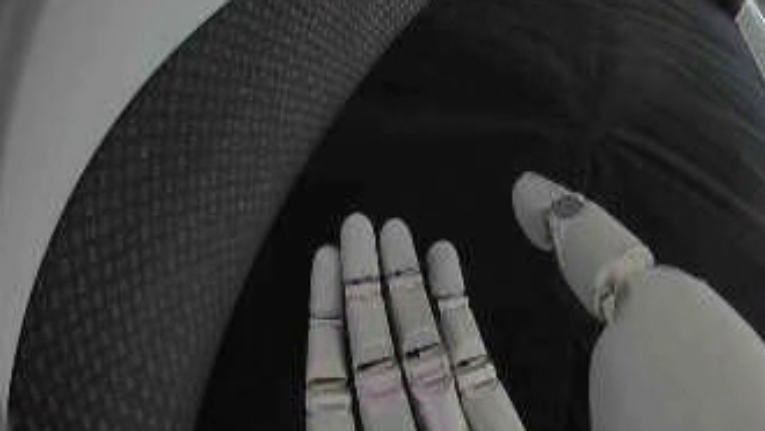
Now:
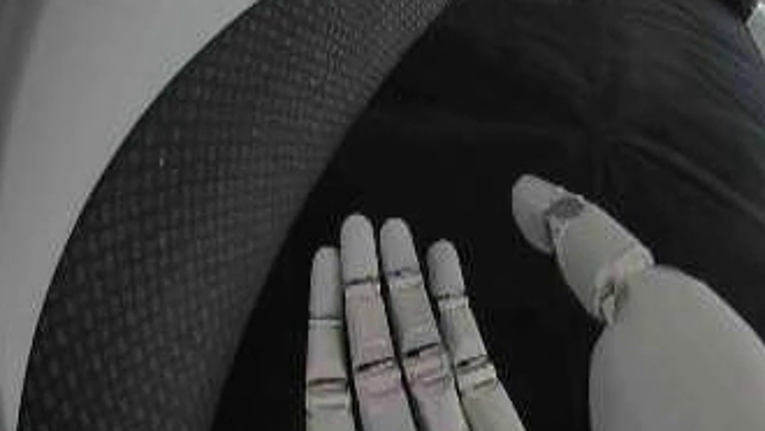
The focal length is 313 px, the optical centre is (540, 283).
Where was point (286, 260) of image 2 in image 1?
[268, 256]
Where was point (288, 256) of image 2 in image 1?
[270, 251]
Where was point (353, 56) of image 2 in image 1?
[336, 49]
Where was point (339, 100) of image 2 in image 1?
[322, 93]
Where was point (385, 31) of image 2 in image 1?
[370, 23]
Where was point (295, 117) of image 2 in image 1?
[277, 110]
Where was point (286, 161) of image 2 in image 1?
[267, 154]
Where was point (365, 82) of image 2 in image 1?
[348, 75]
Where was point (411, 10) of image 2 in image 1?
[396, 2]
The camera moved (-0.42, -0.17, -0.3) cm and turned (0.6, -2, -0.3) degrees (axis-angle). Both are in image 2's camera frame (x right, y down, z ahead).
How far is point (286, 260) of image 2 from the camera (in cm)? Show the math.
Match in image 1: (268, 256)
Lens distortion: too large to triangulate
Estimated depth ≈ 20.8 cm
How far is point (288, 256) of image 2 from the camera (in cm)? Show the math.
Match in image 1: (270, 251)
Lens distortion: too large to triangulate
Estimated depth ≈ 20.9 cm
